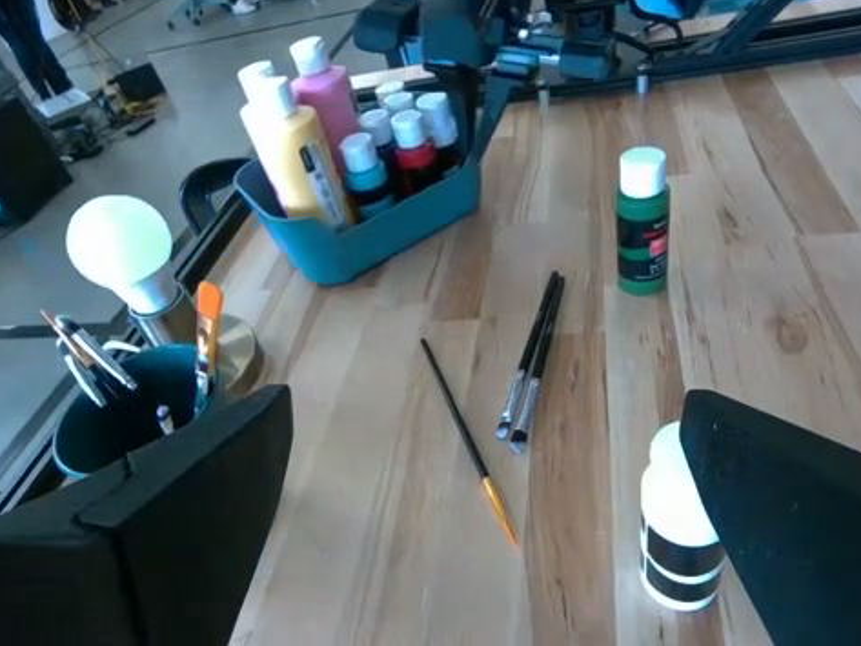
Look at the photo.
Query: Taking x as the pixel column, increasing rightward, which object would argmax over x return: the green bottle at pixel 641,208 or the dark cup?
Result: the green bottle
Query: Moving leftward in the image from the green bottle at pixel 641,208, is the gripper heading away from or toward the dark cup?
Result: toward
